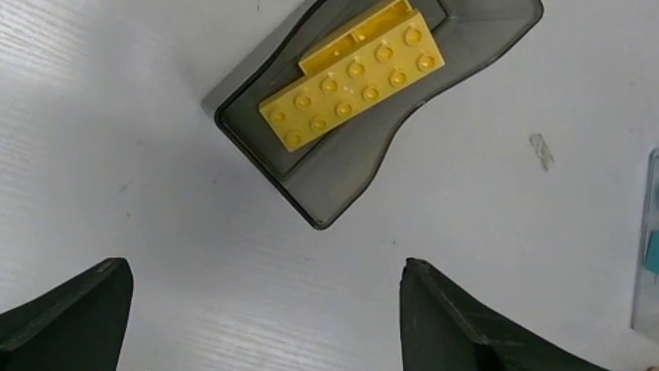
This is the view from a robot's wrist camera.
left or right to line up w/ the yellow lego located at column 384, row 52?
right

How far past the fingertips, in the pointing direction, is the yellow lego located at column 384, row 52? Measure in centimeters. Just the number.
15.8

